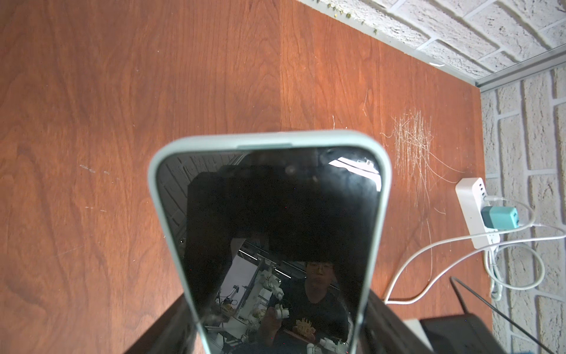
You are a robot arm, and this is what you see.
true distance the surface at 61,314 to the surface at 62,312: 0.1 cm
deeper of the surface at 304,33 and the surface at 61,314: the surface at 304,33
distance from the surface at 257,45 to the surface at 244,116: 9.7 cm
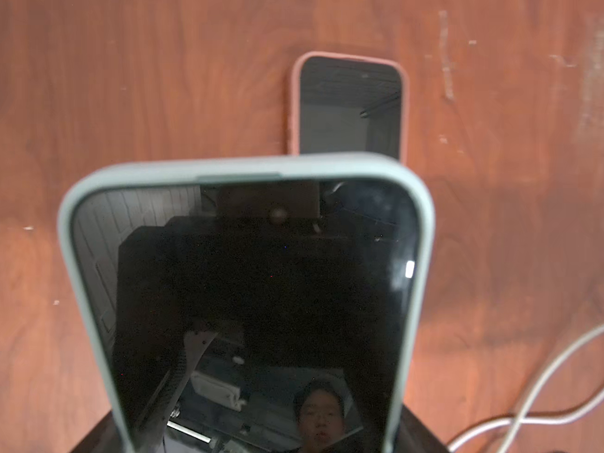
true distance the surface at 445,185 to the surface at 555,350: 19.0 cm
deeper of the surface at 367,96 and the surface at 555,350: the surface at 555,350
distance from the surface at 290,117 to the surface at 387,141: 6.4 cm
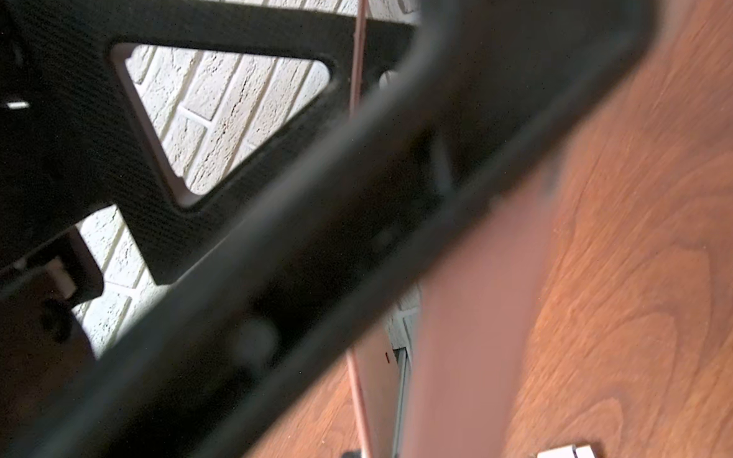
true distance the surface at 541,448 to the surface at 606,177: 12.2 cm
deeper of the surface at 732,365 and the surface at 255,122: the surface at 255,122
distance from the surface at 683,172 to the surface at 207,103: 54.9 cm
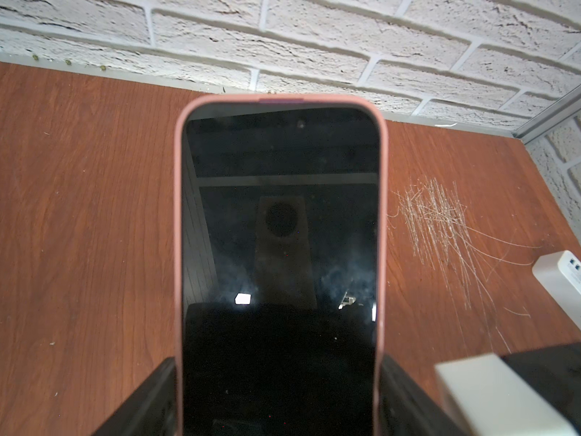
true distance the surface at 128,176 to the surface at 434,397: 39.8 cm
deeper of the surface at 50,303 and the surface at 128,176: the surface at 128,176
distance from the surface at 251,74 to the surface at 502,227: 44.5 cm
